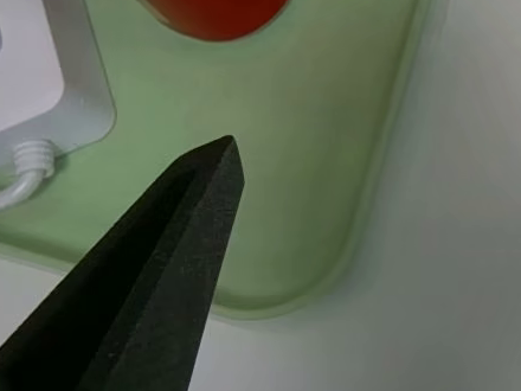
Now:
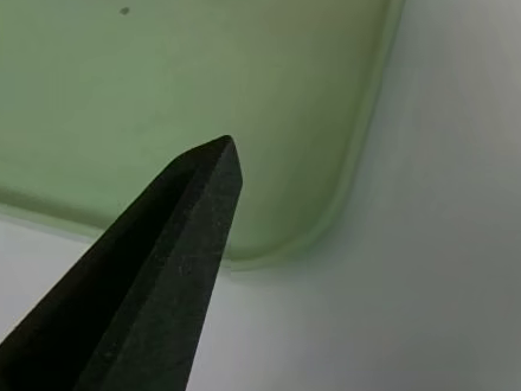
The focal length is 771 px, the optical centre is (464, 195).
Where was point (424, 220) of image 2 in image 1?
[430, 272]
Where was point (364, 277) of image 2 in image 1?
[372, 326]
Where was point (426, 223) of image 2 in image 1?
[432, 275]
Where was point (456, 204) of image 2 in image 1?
[460, 257]
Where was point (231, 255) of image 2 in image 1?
[246, 303]
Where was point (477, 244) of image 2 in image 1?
[480, 296]
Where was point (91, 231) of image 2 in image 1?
hidden
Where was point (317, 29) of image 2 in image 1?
[330, 87]
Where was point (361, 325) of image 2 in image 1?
[369, 372]
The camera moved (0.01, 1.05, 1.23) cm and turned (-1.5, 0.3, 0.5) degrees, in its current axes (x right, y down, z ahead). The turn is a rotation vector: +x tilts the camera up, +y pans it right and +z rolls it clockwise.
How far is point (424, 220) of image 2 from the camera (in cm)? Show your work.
Match in image 1: (430, 272)
Lens distortion: small
Corrected for the turn = (430, 272) rotated by (1.5, -0.3, -0.5) degrees = (427, 252)
Disparity in y = 252 − 220 = 32 px
Pixels from centre = 252 − 195 = 57 px
Depth = (focal length × move down − pixels from centre × move ahead) ÷ disparity = (771 × 1.05 − 57 × 1.23) ÷ 32 = (809.55 − 70.11) ÷ 32 = 739.44 ÷ 32 = 23.1 cm
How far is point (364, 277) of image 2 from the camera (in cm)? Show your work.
Match in image 1: (372, 326)
Lens distortion: small
Corrected for the turn = (372, 326) rotated by (1.5, -0.3, -0.5) degrees = (369, 306)
Disparity in y = 306 − 277 = 29 px
Pixels from centre = 306 − 195 = 111 px
Depth = (focal length × move down − pixels from centre × move ahead) ÷ disparity = (771 × 1.05 − 111 × 1.23) ÷ 29 = (809.55 − 136.53) ÷ 29 = 673.02 ÷ 29 = 23.2 cm
